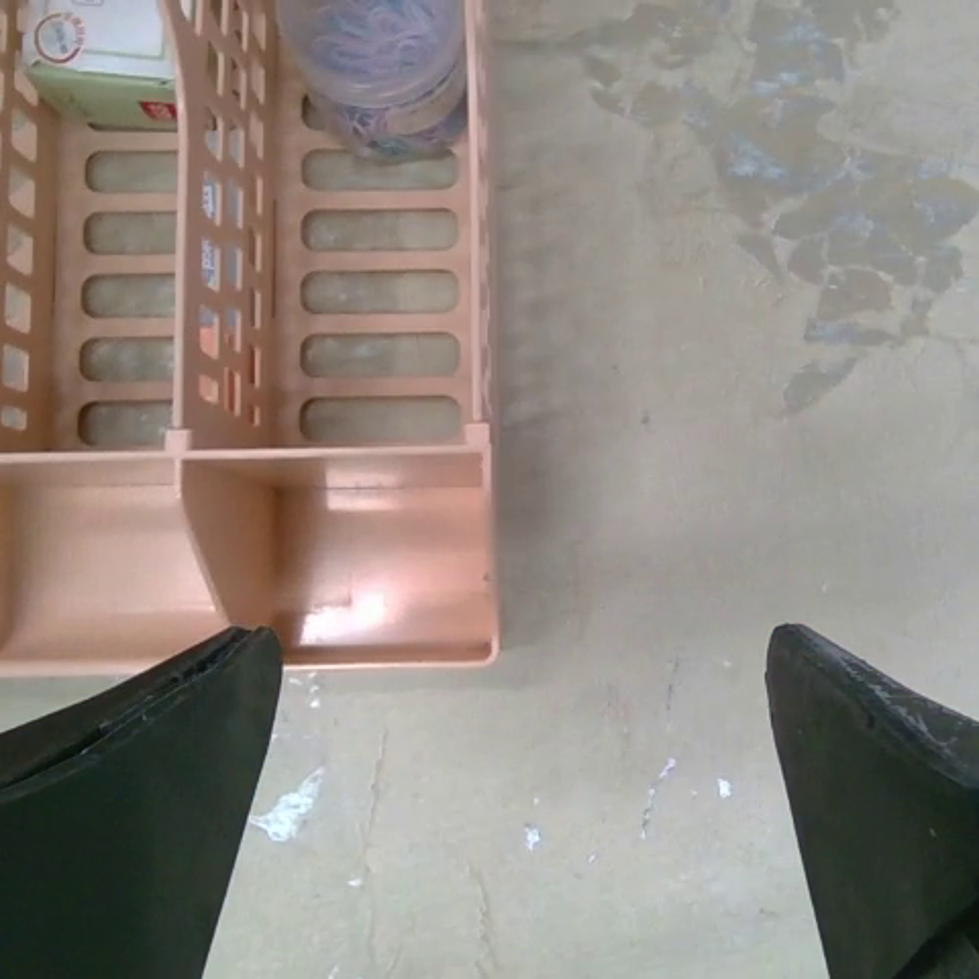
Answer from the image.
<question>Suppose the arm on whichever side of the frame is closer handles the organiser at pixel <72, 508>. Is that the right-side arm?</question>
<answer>no</answer>
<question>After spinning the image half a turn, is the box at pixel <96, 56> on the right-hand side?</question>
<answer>yes</answer>
